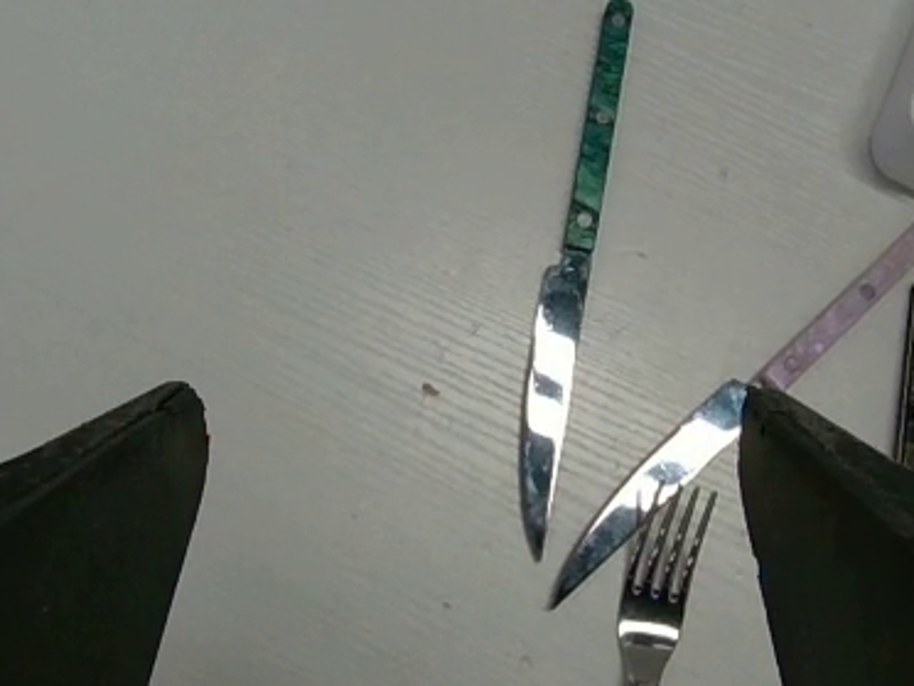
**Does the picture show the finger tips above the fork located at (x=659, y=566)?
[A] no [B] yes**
[B] yes

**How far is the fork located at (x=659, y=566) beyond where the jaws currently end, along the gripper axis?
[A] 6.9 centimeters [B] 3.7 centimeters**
[A] 6.9 centimeters

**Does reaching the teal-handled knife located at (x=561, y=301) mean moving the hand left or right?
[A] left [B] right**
[B] right

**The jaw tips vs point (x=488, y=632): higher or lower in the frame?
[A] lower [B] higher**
[B] higher

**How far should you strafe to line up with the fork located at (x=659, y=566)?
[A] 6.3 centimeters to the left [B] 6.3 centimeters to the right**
[B] 6.3 centimeters to the right

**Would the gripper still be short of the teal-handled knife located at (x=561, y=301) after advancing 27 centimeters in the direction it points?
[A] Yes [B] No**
[B] No

